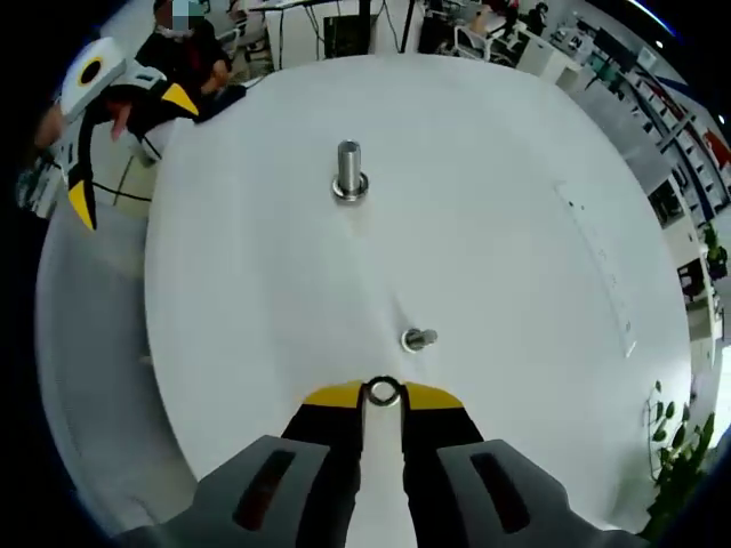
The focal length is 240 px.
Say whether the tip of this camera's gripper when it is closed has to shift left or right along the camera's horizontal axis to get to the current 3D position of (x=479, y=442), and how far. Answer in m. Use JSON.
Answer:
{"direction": "right", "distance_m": 0.029}

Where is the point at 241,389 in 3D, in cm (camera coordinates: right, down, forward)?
(-11.7, 9.7, 17.6)

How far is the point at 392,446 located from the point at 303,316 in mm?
137

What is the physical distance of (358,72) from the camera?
32.8 cm

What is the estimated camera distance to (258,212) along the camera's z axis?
226mm

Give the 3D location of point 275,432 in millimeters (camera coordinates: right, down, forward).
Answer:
(-85, 132, 168)

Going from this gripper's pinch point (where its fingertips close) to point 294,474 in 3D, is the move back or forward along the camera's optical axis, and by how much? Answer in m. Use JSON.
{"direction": "back", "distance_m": 0.083}

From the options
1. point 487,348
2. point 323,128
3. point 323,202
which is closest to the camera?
point 487,348

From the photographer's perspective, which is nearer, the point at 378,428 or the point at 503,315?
the point at 378,428

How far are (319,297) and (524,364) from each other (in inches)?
8.24

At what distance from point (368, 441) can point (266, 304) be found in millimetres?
148

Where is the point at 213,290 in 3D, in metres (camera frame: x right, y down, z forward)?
(-0.157, 0.010, 0.200)

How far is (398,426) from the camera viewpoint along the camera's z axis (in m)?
0.18

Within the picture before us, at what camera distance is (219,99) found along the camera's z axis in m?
0.27

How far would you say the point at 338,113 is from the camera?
0.922 ft

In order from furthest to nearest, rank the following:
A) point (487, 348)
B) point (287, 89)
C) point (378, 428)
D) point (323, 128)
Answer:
point (287, 89), point (323, 128), point (487, 348), point (378, 428)

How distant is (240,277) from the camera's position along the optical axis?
206 millimetres

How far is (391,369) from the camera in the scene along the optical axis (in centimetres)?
19.2

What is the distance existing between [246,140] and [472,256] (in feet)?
1.05

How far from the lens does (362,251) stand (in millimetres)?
220

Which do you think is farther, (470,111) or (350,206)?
(470,111)

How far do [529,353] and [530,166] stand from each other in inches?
10.67

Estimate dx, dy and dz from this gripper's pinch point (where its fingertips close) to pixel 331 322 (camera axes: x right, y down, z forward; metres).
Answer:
(-0.040, -0.026, 0.075)

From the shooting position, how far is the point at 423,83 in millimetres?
328

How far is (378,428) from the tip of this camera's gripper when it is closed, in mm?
80

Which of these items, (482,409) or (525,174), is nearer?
(482,409)

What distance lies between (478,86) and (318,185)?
0.43 m
